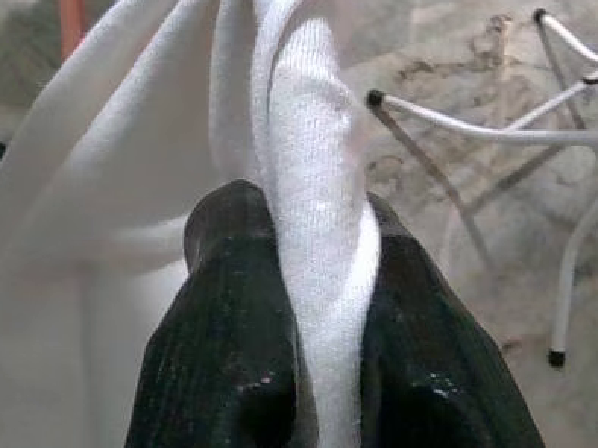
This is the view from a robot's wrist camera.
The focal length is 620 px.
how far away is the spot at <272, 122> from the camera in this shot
2.9 in
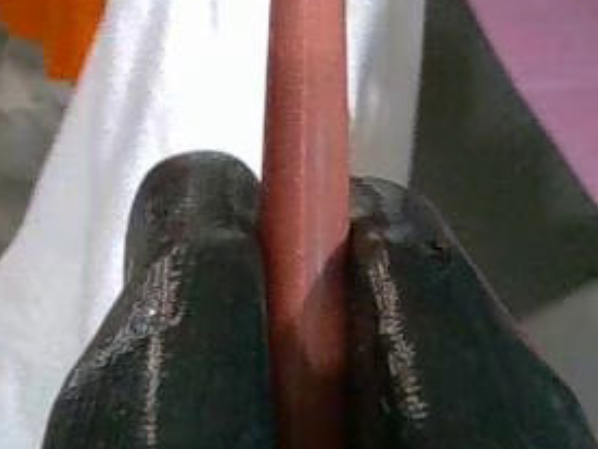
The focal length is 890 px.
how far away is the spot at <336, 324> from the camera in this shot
3.0 in
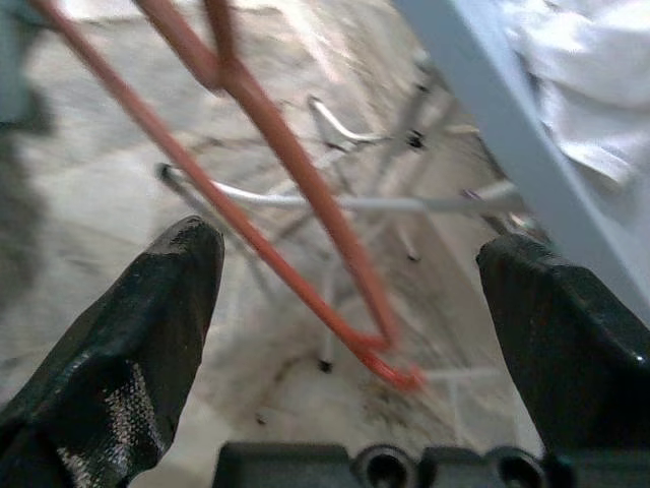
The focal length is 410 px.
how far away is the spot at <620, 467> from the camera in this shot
2.4 in
